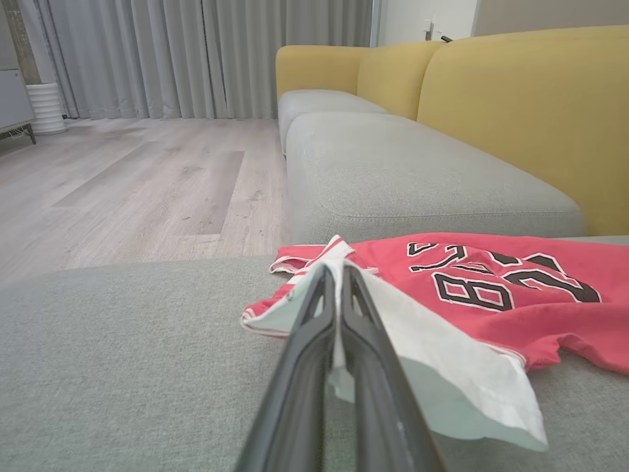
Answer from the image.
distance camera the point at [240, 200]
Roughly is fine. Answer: 143 cm
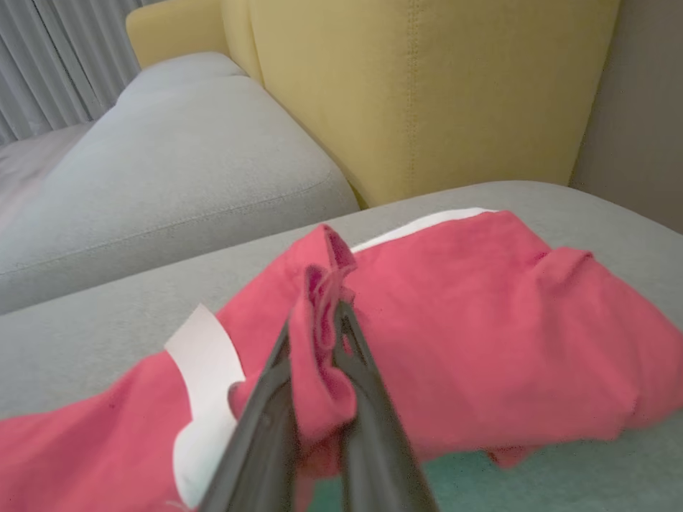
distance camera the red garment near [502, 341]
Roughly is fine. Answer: 15 cm
